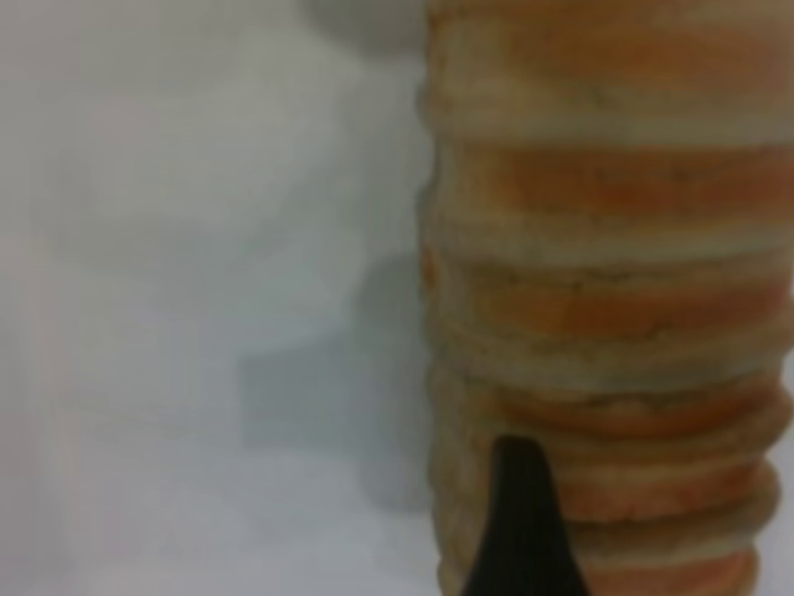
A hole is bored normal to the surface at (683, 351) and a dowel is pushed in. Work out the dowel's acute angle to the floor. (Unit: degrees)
81
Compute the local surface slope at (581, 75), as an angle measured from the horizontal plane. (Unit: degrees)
22
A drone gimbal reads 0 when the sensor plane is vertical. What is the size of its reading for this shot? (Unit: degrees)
73
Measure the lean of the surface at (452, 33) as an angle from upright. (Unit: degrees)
22
